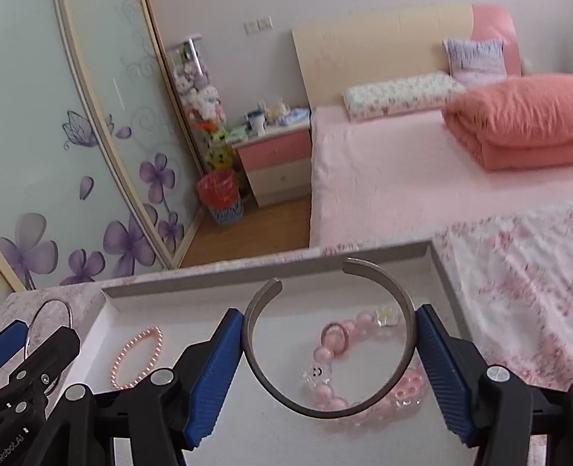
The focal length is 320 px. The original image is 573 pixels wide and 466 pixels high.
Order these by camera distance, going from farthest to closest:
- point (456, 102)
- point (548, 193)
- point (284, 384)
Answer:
point (456, 102)
point (548, 193)
point (284, 384)

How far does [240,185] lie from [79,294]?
173.7cm

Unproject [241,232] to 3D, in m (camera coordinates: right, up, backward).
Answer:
(-0.264, 0.003, -1.875)

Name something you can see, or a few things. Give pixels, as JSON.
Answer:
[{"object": "wider grey cuff bangle", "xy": [331, 351]}]

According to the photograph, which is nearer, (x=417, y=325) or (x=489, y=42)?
(x=417, y=325)

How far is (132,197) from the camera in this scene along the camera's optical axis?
147.6 cm

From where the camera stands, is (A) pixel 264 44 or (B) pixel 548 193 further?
(A) pixel 264 44

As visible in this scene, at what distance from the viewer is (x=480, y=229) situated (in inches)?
9.98

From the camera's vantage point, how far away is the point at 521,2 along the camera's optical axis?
1.322 metres

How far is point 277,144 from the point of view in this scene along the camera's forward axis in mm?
1795

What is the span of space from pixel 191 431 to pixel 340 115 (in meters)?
1.782

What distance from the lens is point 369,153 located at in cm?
119.1

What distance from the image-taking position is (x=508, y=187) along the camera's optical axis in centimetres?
77.2

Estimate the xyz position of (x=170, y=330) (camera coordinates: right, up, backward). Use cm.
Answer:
(-10.6, -8.7, -26.5)

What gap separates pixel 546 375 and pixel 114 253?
1524 millimetres

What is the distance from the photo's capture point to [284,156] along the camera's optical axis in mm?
1828

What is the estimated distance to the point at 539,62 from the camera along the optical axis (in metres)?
1.537

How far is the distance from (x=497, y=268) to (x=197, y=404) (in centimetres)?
23.5
